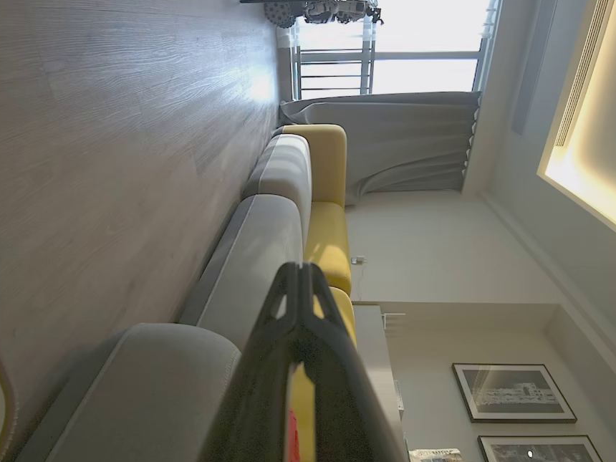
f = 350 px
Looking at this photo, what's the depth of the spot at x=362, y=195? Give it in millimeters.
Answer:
~4000mm
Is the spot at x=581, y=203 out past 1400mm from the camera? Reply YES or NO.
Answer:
YES
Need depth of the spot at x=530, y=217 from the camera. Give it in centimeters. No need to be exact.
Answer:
~353cm
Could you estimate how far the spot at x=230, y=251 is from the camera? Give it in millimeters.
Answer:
~1344mm
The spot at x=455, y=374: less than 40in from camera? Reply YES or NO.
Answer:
NO
